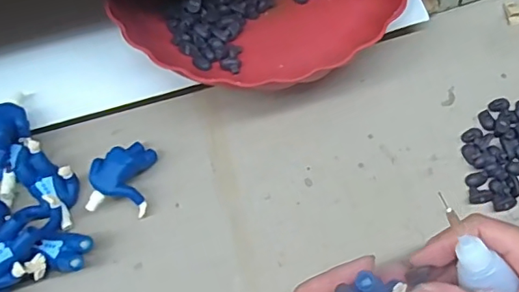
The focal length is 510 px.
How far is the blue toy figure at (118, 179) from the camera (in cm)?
37.2
